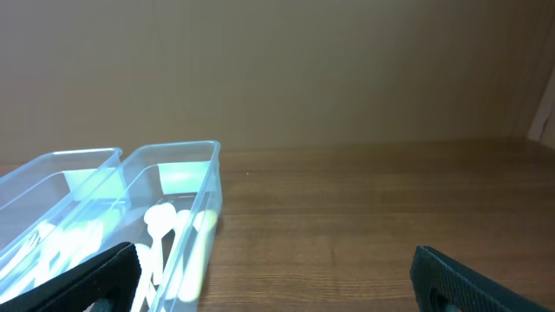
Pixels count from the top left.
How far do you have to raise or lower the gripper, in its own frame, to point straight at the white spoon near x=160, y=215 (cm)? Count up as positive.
-17
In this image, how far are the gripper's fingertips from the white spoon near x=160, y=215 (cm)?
35
